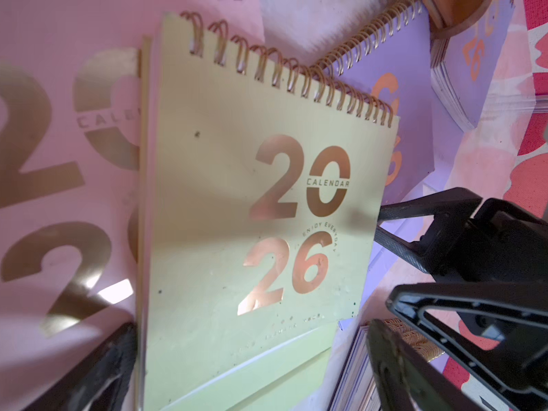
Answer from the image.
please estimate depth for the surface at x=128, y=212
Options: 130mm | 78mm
78mm

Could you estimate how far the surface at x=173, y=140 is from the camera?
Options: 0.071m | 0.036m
0.071m

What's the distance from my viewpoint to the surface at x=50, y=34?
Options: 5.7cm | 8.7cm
5.7cm

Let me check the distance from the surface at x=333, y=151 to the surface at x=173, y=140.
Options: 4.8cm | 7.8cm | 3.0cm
7.8cm

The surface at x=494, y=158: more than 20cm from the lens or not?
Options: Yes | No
Yes

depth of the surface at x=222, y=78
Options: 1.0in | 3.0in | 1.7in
3.0in

